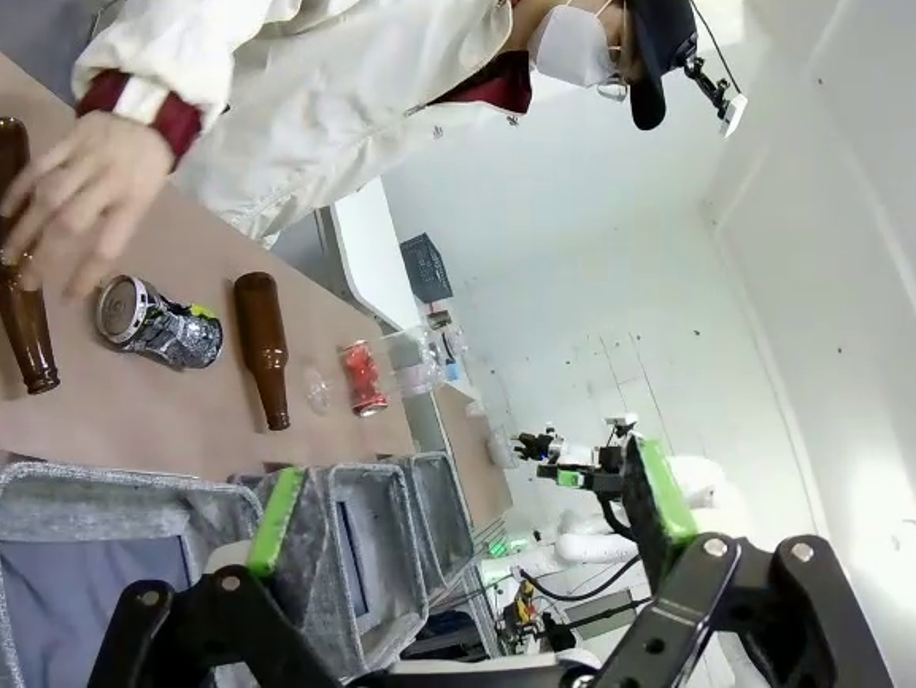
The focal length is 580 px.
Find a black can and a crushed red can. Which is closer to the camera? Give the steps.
Black can: pixel (140, 321), depth ≈ 42.3 cm
Crushed red can: pixel (369, 401), depth ≈ 95.6 cm
Depths: 42.3 < 95.6
Closer to the camera: black can
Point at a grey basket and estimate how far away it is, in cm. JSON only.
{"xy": [19, 501], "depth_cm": 27.5}
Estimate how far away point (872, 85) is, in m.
1.511
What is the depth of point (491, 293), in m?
3.893
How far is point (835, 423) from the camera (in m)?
2.670
